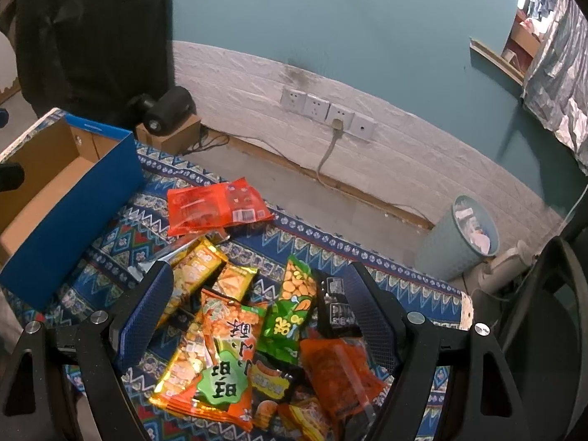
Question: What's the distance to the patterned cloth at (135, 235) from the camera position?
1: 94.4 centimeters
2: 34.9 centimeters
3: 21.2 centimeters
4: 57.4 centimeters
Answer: 2

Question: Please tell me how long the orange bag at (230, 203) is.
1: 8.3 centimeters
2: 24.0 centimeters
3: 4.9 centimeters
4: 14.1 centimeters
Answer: 4

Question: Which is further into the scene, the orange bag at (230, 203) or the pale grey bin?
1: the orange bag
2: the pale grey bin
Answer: 2

